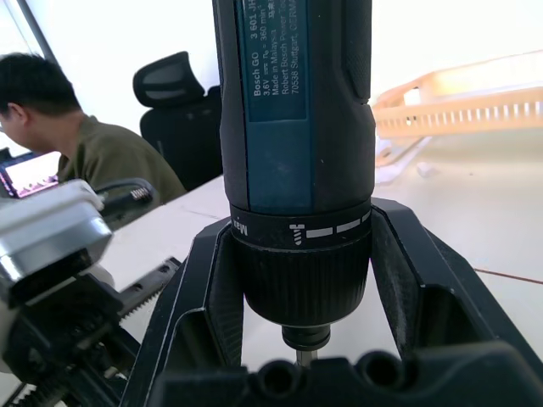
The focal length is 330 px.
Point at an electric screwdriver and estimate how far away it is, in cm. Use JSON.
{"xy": [299, 123], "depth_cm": 6.8}
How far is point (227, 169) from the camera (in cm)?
8.1
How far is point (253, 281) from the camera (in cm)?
8.5
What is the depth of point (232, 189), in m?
0.08
